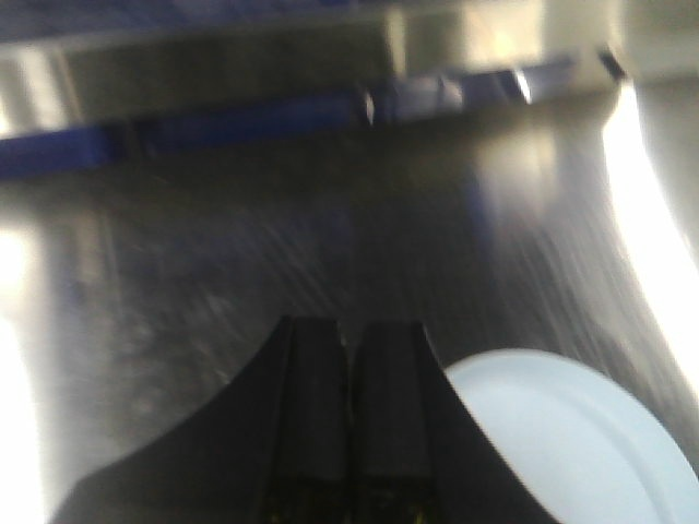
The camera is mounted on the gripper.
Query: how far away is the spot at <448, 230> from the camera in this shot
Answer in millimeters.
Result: ~398 mm
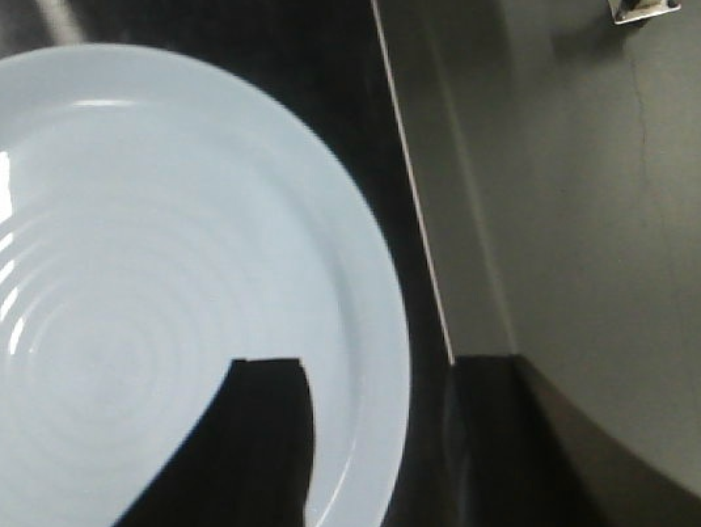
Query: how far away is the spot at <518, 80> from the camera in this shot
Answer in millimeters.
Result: ~1014 mm
